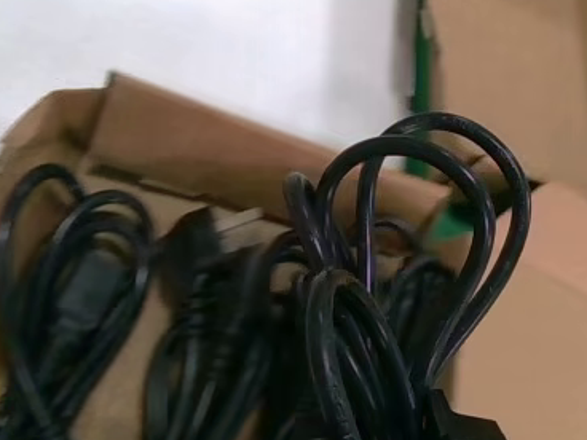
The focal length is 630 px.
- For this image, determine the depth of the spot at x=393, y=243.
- Somewhere near 33.2 cm.
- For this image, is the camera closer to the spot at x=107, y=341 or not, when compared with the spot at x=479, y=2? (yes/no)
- yes
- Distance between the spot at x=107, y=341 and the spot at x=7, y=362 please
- They're about 3.8 cm apart.
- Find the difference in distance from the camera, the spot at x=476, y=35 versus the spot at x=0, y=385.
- by 16.2 cm
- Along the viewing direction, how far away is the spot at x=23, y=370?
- That's 25.1 cm.
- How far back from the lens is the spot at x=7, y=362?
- About 25.3 cm.
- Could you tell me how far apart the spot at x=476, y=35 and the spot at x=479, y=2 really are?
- approx 3.3 cm
